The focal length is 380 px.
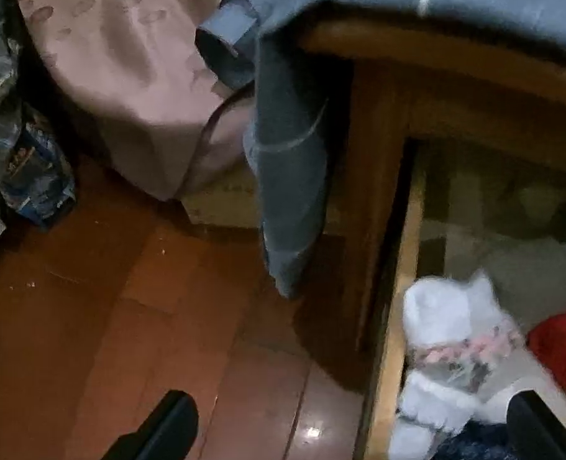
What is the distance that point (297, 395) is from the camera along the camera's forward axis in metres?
0.505

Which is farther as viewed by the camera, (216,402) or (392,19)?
(216,402)

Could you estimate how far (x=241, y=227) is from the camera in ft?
2.190

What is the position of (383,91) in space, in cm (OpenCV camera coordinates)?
(4.5, -6.7, 17.1)

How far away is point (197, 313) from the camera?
59.2cm

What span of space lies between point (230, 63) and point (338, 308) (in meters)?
0.381

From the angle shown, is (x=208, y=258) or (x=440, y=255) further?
(x=208, y=258)

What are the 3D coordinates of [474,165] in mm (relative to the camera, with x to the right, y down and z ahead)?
(178, -66, 326)

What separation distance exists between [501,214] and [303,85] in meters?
0.239

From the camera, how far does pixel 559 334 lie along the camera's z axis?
0.617 ft

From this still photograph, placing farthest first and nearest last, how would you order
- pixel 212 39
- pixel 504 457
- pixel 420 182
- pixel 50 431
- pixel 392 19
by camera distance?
pixel 50 431 > pixel 212 39 > pixel 420 182 > pixel 504 457 > pixel 392 19

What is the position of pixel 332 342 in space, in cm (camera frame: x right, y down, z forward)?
(7.0, 16.5, 54.3)

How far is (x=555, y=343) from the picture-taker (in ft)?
0.616

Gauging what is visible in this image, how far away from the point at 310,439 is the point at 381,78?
0.470 meters

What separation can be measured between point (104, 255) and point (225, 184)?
1.002ft

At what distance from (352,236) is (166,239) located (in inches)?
18.63

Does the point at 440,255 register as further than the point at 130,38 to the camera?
No

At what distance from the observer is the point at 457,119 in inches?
6.70

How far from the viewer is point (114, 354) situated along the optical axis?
0.568 m

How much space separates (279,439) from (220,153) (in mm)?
390

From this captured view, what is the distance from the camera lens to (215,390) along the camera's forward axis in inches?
20.53

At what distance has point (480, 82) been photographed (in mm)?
145

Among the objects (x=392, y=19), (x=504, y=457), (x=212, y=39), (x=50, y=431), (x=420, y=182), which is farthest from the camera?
(x=50, y=431)
